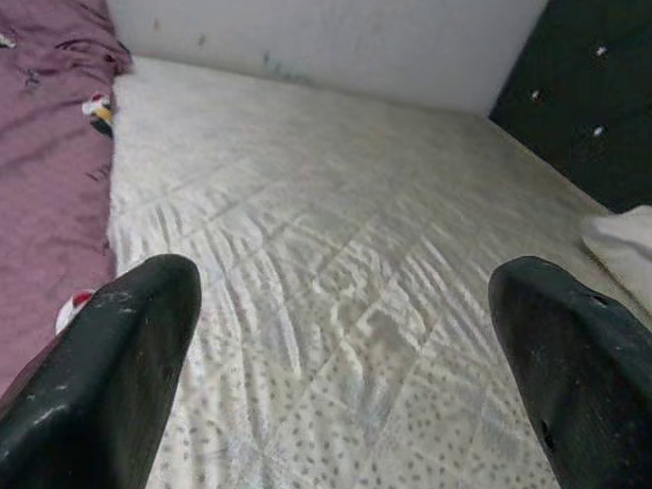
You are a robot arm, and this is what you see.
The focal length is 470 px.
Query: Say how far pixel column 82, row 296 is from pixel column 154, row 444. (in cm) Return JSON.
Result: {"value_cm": 49.7}
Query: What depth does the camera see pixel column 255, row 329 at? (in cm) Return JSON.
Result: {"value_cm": 57.8}
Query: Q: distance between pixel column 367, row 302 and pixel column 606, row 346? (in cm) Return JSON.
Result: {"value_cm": 61.7}
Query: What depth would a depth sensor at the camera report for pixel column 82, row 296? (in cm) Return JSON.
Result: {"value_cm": 51.3}
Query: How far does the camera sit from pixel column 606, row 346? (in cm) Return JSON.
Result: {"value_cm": 6.7}
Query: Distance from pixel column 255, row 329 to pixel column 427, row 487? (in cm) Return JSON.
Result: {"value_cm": 26.0}
